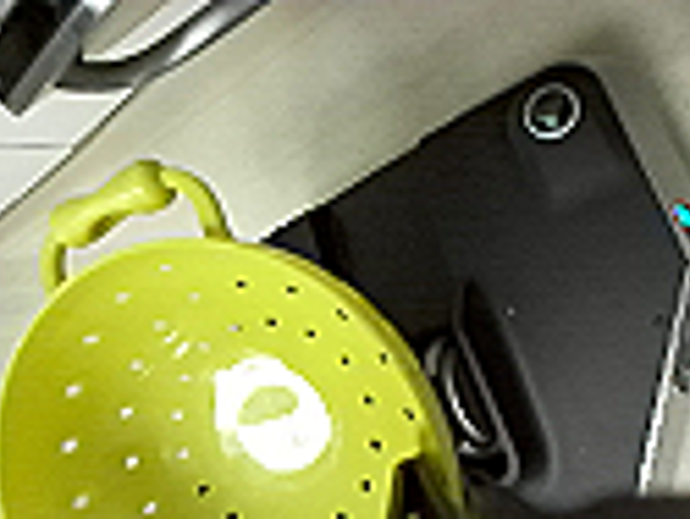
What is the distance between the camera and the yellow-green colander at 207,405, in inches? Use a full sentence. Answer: The distance from the camera to the yellow-green colander at 207,405 is 7.1 inches.
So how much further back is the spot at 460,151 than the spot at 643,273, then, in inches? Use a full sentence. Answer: The distance from the camera to the spot at 460,151 minus the distance to the spot at 643,273 comes out to 4.5 inches.
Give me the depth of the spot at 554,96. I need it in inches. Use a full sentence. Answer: The distance from the camera to the spot at 554,96 is 19.9 inches.
